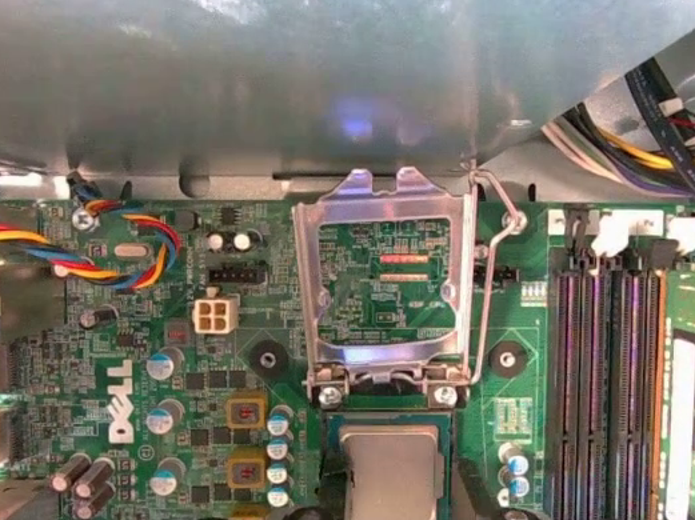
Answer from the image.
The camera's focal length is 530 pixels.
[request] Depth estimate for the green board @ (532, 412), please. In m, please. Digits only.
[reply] 0.166
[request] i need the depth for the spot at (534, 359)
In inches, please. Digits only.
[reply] 6.5
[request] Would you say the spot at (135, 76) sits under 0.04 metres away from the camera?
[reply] No.
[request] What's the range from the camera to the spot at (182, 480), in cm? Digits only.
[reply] 16.9
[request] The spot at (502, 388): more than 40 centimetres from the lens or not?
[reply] No.
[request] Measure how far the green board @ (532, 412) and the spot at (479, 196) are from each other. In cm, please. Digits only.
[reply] 7.2
